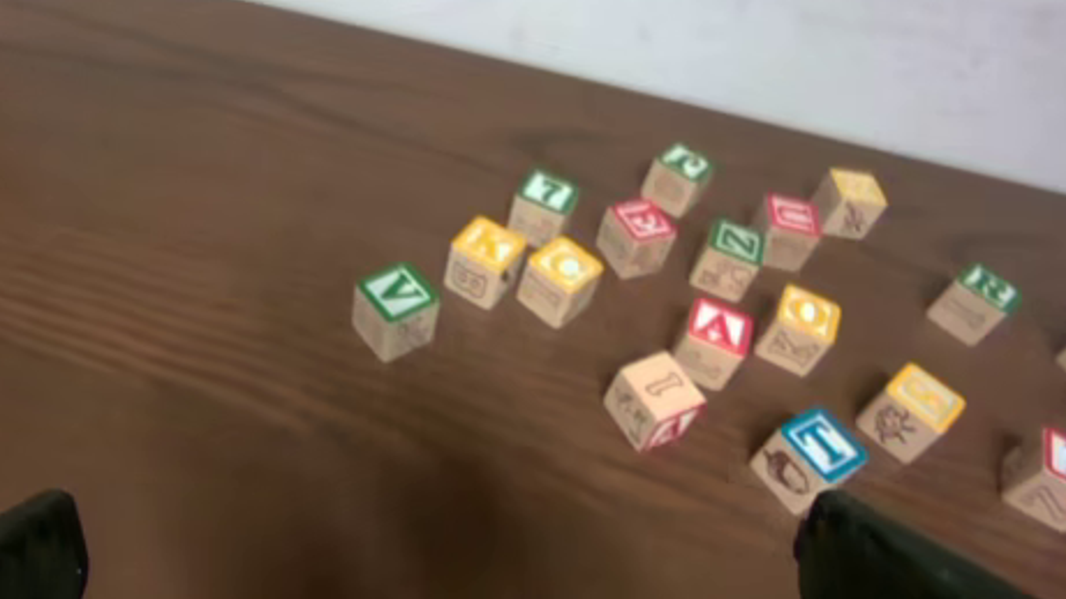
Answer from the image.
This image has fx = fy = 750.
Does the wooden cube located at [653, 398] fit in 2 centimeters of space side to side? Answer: No
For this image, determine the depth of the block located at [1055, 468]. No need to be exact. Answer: Around 34 centimeters
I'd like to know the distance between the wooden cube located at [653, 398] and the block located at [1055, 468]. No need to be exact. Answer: Around 19 centimeters
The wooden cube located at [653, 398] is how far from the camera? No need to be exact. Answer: Around 33 centimeters
